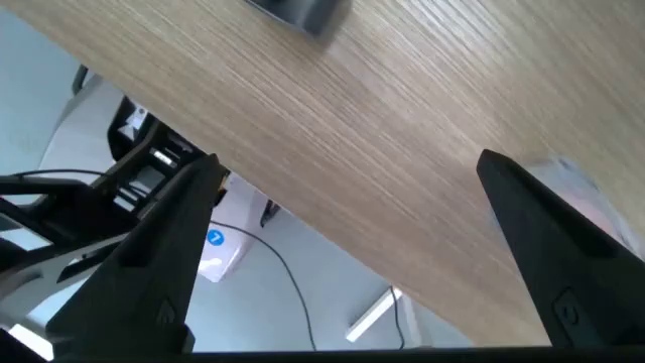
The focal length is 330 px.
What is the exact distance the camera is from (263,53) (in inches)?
8.70

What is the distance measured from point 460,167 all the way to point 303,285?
1078 mm

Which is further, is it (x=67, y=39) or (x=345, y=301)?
(x=345, y=301)

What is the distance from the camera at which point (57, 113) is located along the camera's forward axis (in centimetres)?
103.6

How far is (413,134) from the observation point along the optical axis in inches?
9.06

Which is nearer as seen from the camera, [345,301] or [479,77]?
[479,77]

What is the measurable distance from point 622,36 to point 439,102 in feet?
0.374

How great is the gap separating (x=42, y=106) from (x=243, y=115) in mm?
1167

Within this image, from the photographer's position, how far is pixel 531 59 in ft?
0.693

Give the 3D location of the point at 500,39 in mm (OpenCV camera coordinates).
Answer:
(113, -90, 209)

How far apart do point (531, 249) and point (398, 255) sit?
169 millimetres

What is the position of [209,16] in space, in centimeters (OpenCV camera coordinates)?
(-7.6, -10.8, 21.6)

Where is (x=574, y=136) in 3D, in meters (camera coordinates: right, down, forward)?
(0.172, -0.030, 0.223)

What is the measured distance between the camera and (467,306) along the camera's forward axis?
26.8cm

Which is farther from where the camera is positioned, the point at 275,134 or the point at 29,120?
the point at 29,120

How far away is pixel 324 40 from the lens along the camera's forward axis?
21.6 centimetres

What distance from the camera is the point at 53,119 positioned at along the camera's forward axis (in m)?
1.043

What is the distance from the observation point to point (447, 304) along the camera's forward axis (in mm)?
269

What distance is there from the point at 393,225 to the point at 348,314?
1.107 metres

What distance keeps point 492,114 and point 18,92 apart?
53.17 inches

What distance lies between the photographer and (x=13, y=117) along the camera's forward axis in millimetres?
1044
